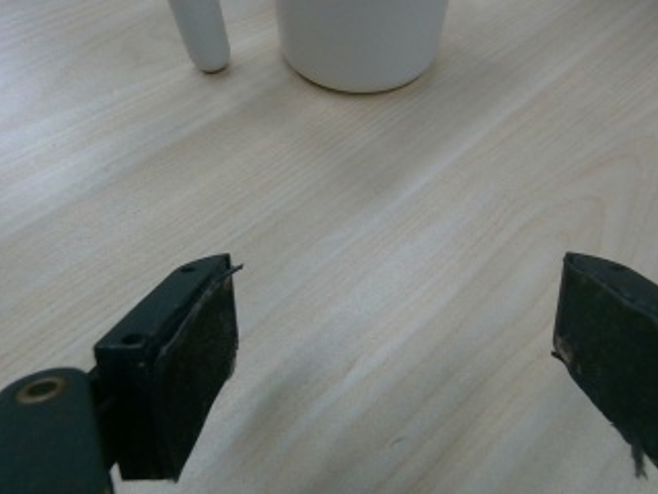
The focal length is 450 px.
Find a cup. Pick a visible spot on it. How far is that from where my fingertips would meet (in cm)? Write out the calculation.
Where the fingertips would meet: at (400, 276), depth ≈ 11.4 cm
Cup: at (360, 44), depth ≈ 16.6 cm
Forward = object depth - fingertip depth = 16.6 - 11.4 = 5.2 cm
Right of the fingertips ≈ -1.0 cm
Down from the fingertips ≈ -8.3 cm
Straight-line distance = √(forward² + right² + down²) = √(5.2² + (-1.0)² + (-8.3)²) = 9.8 cm
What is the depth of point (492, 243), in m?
0.148
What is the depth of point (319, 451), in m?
0.112
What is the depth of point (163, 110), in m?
0.179
